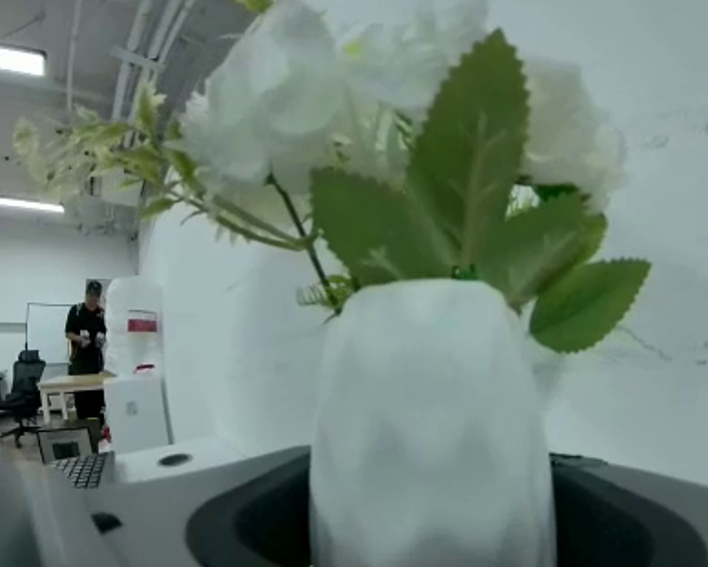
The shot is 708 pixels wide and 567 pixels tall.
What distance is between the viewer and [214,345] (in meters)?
0.618

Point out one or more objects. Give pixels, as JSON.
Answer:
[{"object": "faceted white vase", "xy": [431, 494]}, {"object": "blooms", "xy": [398, 103]}]

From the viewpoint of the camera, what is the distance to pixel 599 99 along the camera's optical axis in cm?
12.4

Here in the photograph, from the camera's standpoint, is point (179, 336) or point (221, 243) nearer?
point (221, 243)

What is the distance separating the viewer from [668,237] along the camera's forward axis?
0.289 feet

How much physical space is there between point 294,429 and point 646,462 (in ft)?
1.178

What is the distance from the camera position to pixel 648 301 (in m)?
0.093

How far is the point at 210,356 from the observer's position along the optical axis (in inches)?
25.26

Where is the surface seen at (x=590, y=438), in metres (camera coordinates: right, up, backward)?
(0.130, -0.088, -0.103)

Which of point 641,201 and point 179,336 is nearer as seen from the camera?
point 641,201

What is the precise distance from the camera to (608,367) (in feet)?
0.343

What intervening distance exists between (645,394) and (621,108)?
0.185 metres

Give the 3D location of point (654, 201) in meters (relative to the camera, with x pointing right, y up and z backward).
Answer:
(0.163, 0.055, -0.096)

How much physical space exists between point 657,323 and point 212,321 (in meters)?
0.739

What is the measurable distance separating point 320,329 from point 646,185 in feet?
1.015

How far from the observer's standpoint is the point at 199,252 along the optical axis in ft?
2.669

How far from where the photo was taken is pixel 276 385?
0.373 meters

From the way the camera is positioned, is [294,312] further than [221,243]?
No
